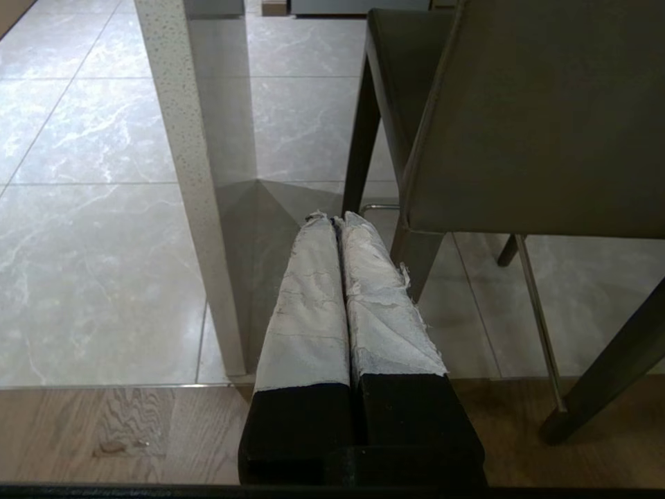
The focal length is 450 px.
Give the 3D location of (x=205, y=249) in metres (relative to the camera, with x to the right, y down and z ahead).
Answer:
(-0.169, 0.000, 0.582)

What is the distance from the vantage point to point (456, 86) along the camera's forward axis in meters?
0.317

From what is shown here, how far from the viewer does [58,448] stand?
74.1cm

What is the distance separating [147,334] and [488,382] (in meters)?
0.692

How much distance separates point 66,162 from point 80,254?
39.0 centimetres

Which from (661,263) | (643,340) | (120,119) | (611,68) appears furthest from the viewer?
(120,119)

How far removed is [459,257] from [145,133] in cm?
100.3

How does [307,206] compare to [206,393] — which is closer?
[206,393]

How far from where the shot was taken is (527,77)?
310mm

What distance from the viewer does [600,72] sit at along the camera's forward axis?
0.309 metres

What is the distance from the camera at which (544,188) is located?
0.385 m

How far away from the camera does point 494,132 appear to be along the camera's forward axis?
13.51 inches

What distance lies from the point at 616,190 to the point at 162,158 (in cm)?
118.7

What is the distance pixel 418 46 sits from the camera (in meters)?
0.605

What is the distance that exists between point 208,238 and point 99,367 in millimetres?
476

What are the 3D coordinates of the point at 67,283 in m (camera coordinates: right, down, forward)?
(-0.601, 0.078, 0.967)

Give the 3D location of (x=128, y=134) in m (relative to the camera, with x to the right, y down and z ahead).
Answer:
(-0.639, -0.359, 1.357)

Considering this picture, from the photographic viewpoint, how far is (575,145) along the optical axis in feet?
1.159

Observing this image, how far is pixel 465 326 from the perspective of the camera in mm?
980

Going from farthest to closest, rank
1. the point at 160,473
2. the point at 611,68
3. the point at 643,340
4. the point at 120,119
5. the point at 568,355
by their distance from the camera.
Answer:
the point at 120,119 → the point at 568,355 → the point at 160,473 → the point at 643,340 → the point at 611,68

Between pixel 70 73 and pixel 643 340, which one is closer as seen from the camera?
pixel 643 340

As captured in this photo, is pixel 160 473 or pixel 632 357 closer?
pixel 632 357

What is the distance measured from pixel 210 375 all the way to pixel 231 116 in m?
0.493
